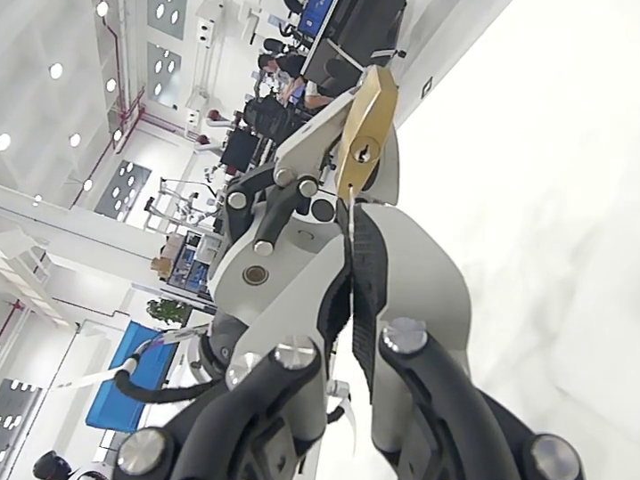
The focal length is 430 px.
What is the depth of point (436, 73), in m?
2.550
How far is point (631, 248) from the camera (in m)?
0.217
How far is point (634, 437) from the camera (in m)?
0.184
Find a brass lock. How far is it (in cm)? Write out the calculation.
Pixel: (369, 130)
Edge pixels: (342, 199), (388, 68)
Apparent span = sqrt((388 - 342)**2 + (199 - 68)**2) = 139 px
Actual span ~ 5.3 cm
Distance = focal length * actual span / apparent span = 430 * 5.3 / 139 = 16.4 cm
